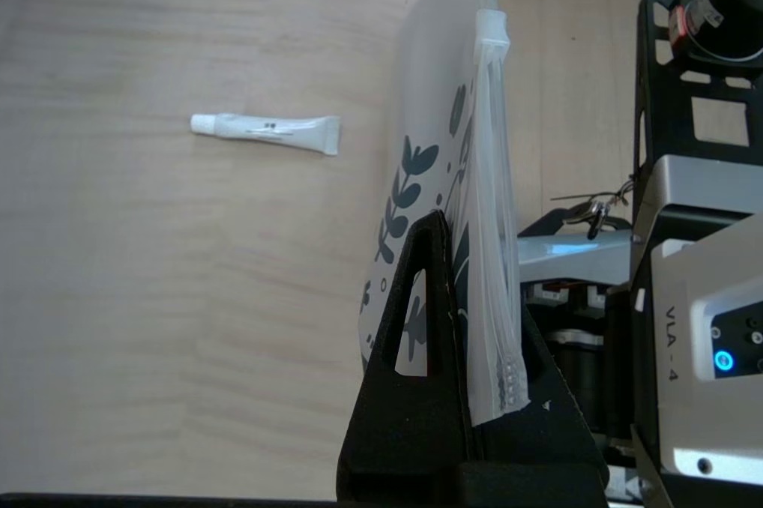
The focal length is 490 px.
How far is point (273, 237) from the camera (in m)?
0.241
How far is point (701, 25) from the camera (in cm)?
47.3
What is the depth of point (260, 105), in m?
0.264
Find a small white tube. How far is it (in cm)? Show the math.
Location: (265, 129)
Edge pixels: (191, 131), (338, 136)
Size in the image = √((338 - 191)² + (136 - 131)²) = 147 px
Physical size ≈ 7.5 cm
Distance = focal length · physical size / size in the image = 490 · 7.5 / 147 = 25.0 cm
